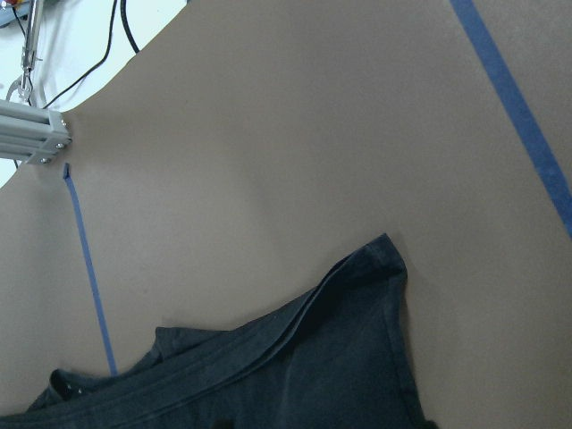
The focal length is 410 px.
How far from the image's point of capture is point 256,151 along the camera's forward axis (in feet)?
1.028

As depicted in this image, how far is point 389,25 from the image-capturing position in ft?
0.850

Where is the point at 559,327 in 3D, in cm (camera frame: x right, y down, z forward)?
(13.6, 5.7, 20.6)

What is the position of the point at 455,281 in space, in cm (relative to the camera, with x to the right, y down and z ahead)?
(9.5, 3.9, 23.3)

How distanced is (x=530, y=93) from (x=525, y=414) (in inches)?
6.56

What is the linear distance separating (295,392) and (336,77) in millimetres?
217

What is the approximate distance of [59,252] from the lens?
0.460 meters

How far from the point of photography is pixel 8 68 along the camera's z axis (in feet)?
2.522

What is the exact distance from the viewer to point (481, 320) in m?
0.225

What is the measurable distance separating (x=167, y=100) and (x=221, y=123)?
7.1 centimetres

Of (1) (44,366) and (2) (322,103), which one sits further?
(1) (44,366)

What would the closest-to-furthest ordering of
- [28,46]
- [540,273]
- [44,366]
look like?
[540,273], [44,366], [28,46]

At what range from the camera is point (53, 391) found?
44.3 cm

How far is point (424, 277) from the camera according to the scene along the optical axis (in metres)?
0.242

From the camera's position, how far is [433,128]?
24.2cm

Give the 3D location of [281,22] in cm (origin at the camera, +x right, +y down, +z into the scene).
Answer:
(-0.4, -14.1, 30.5)

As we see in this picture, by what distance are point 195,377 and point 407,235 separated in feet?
0.687

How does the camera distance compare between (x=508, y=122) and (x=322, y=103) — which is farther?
(x=322, y=103)

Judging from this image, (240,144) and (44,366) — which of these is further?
(44,366)

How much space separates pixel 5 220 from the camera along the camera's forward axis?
53.1 centimetres

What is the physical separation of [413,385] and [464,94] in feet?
0.561

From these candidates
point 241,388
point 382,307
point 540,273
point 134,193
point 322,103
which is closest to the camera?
point 540,273

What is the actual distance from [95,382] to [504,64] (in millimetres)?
440
